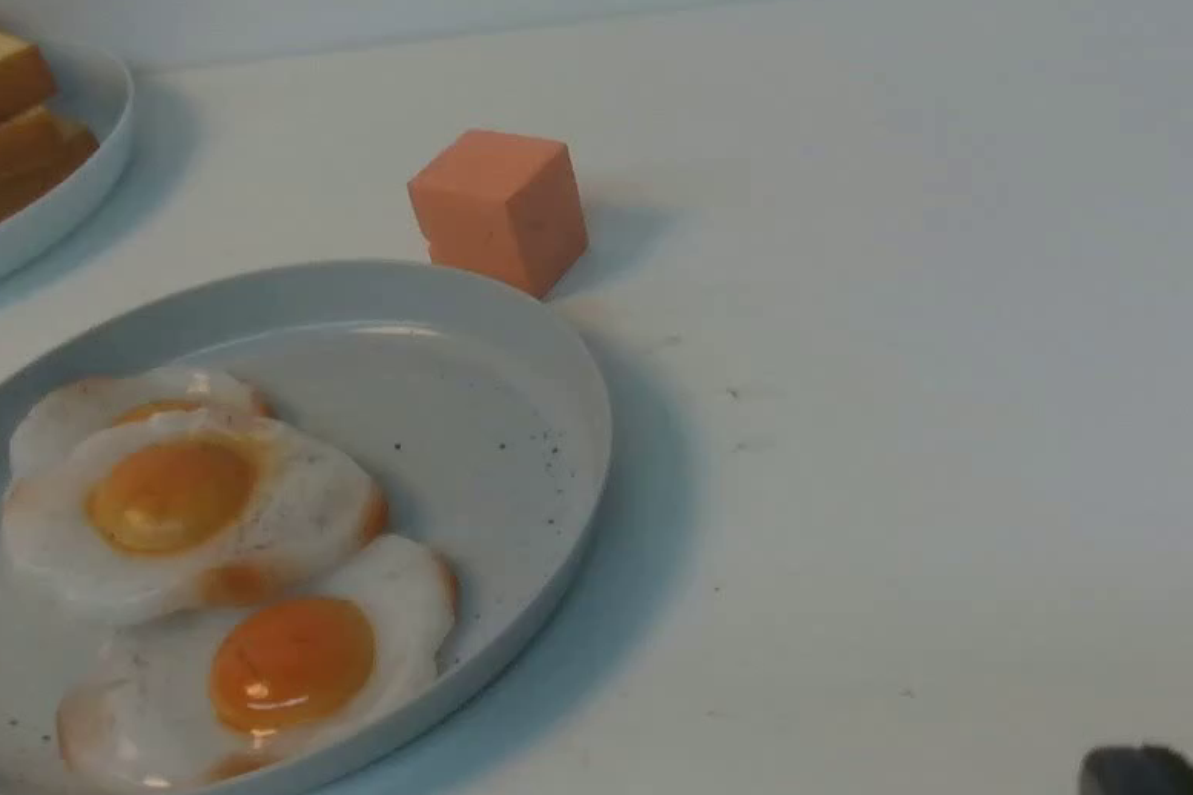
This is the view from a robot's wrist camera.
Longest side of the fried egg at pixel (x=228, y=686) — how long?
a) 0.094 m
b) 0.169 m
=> a) 0.094 m
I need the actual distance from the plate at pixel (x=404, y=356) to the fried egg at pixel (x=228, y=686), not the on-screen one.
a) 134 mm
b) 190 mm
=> a) 134 mm
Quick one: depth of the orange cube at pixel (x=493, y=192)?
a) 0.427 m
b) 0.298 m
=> a) 0.427 m
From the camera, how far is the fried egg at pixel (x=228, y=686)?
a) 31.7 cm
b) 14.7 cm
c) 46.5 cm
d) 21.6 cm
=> a) 31.7 cm
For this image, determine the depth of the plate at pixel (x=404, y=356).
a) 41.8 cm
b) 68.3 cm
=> a) 41.8 cm
